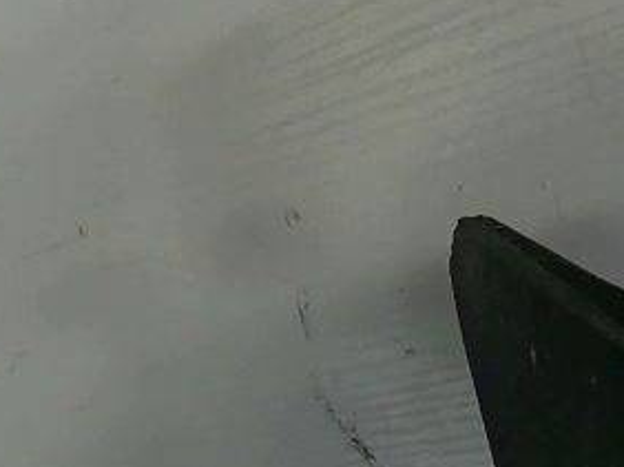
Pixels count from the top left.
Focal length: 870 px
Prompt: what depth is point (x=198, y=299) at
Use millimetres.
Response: Approx. 216 millimetres

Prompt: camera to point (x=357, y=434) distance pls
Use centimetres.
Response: Approx. 21 centimetres

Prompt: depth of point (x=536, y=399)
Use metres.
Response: Approx. 0.12 metres

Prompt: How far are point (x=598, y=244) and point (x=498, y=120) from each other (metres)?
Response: Approx. 0.03 metres

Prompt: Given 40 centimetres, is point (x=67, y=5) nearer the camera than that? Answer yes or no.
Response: Yes

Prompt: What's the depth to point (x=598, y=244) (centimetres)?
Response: Approx. 18 centimetres

